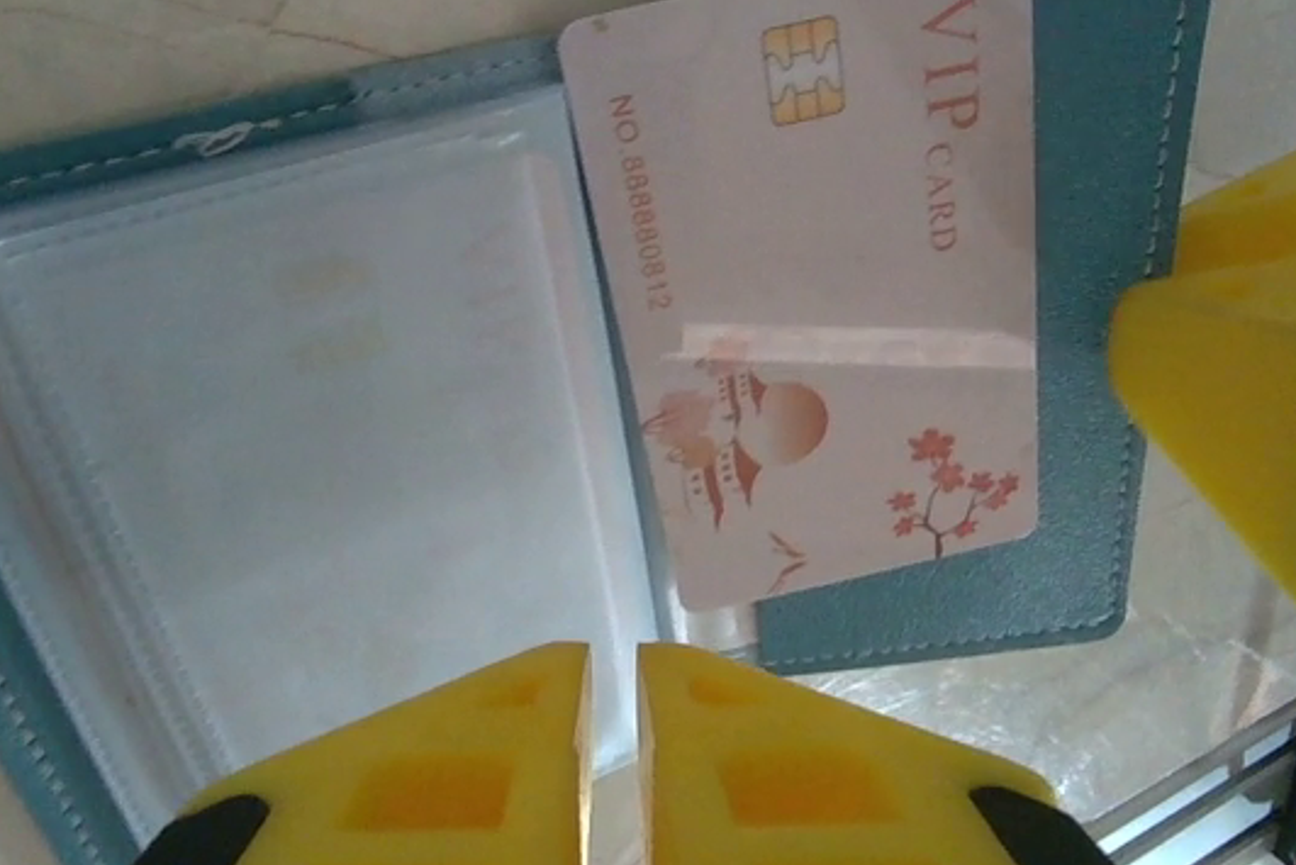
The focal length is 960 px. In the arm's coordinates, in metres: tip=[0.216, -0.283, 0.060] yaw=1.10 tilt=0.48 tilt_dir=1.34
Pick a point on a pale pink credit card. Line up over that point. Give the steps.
Pale pink credit card: at (841, 278)
Spot straight below the gripper: (494, 531)
Gap right in the image ≈ 0.042 m
Gap up in the image ≈ 0.030 m
Image right, in the arm's axes = (cos(yaw), sin(yaw)) = (cos(1.10), sin(1.10)) = (0.454, 0.891)
Image up, in the arm's axes = (-sin(yaw), cos(yaw)) = (-0.891, 0.454)
Move = gap right × image right + gap up × image up = 0.042 × (0.454, 0.891) + 0.030 × (-0.891, 0.454) = (-0.008, 0.051) m
Goal = tip + move = (0.216, -0.283) + (-0.008, 0.051) = (0.208, -0.232) m
Length of the move = √((-0.008)² + 0.051²) = 0.052 m
Lined up before moving (within 0.02 m)? 0.052 ≥ 0.02, so no
